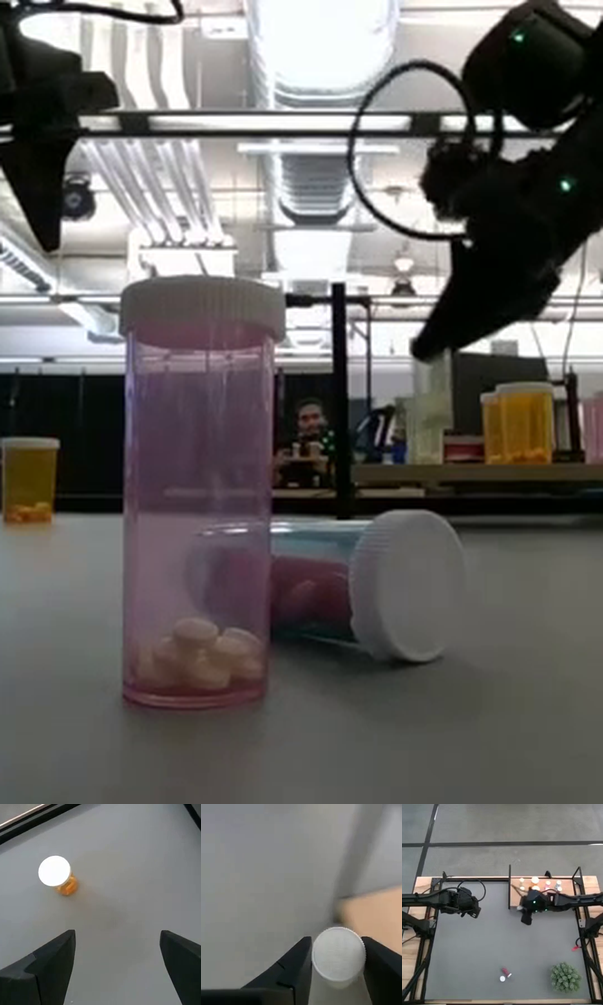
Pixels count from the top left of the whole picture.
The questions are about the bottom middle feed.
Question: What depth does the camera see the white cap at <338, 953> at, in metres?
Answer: About 0.093 metres from the camera.

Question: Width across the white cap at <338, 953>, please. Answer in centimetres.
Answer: 2.6 centimetres, roughly.

